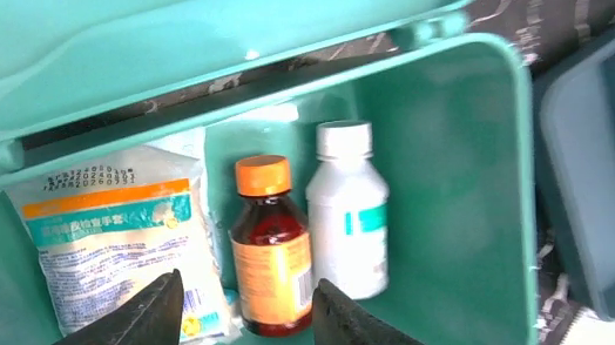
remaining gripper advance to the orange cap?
0.094 meters
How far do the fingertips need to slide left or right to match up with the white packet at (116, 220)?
left 0.062 meters
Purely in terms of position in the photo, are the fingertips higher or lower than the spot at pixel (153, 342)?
higher
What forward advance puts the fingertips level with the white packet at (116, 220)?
0.061 meters
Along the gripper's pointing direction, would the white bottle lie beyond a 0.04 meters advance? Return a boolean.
true
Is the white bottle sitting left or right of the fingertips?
right
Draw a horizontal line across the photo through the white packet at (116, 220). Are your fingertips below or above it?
below
